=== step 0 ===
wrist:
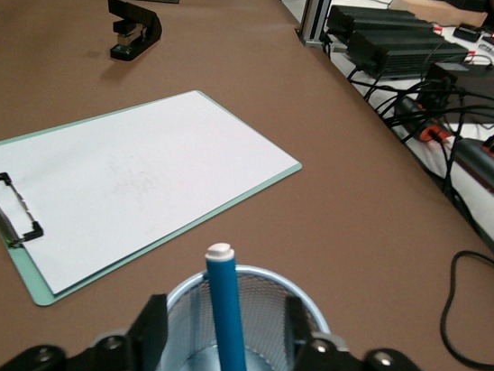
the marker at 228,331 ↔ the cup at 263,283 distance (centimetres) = 3.4
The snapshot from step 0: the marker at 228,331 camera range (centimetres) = 17.6
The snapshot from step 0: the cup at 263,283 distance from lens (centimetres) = 19.7
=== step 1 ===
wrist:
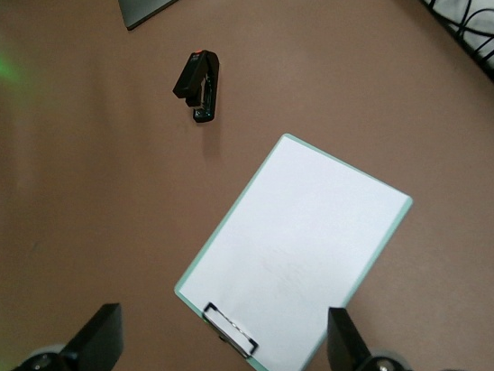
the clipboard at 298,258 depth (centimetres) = 49.4
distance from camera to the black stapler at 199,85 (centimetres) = 61.1
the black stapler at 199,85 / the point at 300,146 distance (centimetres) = 20.9
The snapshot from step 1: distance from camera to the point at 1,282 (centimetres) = 67.8
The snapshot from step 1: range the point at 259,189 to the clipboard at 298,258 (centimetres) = 12.6
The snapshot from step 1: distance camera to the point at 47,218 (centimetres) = 69.5
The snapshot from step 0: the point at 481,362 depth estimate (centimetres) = 27.6
